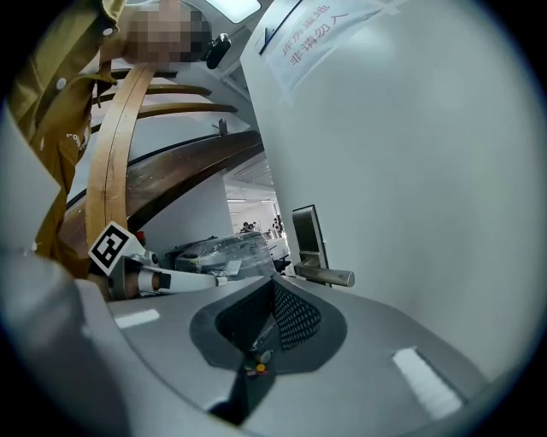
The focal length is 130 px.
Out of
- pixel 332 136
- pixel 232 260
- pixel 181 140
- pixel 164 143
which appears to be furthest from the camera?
pixel 181 140

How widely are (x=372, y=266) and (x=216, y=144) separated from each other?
1.152 meters

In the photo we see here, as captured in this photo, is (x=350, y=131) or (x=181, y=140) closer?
(x=350, y=131)

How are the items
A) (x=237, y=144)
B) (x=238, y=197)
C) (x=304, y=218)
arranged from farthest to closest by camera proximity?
(x=238, y=197) → (x=237, y=144) → (x=304, y=218)

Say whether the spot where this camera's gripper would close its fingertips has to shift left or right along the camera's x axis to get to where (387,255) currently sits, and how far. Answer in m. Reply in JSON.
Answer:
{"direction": "right", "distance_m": 0.176}

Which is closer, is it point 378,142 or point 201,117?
point 378,142

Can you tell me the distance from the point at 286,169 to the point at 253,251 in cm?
77.1

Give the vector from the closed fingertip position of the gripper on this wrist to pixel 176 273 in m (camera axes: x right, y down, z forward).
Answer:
(-0.116, 0.021, 0.026)

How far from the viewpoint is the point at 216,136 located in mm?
2601

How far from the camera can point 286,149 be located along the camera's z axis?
0.298 metres

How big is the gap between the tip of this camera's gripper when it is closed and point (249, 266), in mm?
837

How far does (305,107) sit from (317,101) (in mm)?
32

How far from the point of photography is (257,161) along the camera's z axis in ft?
8.310

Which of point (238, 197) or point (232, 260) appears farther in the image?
point (238, 197)

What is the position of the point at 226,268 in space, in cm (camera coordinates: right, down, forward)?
(-29.8, 33.1, 74.5)

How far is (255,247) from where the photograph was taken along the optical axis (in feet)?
3.235

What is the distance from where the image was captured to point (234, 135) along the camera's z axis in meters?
1.119

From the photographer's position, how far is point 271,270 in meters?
1.096

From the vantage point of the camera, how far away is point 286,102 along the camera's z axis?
10.30 inches

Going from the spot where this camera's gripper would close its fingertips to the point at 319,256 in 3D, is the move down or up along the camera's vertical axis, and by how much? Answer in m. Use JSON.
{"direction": "down", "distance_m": 0.033}

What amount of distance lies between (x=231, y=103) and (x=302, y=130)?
1294 mm

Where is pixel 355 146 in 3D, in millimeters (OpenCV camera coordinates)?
(126, -108, 167)

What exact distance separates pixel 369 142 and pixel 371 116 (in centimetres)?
4.0

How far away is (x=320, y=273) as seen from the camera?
0.217 m

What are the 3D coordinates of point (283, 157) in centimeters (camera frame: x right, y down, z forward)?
(2.4, -14.9, 31.4)

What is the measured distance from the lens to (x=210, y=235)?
2086mm

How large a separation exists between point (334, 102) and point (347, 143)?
8.3 centimetres
